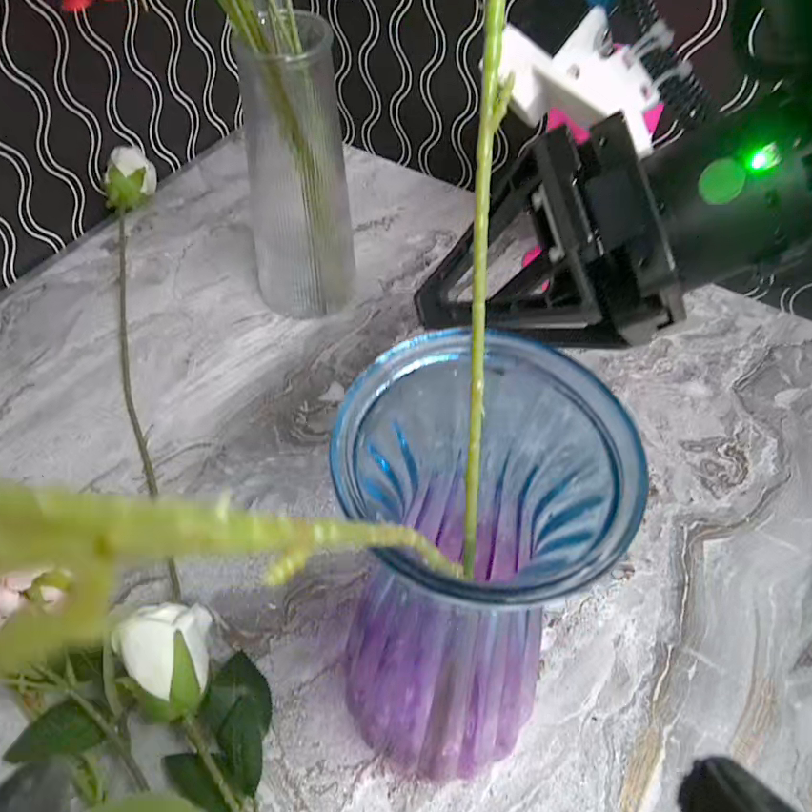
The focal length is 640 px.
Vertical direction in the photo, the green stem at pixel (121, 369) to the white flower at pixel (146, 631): down.
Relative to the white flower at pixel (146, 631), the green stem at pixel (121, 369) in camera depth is farther.
